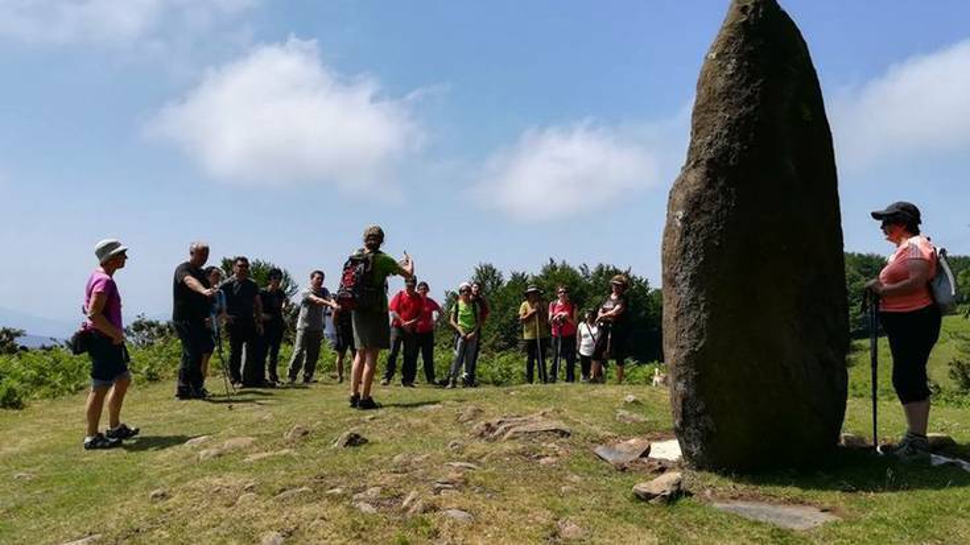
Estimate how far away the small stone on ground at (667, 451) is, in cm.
778.1
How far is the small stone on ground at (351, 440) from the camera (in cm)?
798.0
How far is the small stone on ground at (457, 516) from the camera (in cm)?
553.9
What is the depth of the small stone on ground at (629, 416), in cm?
913.3
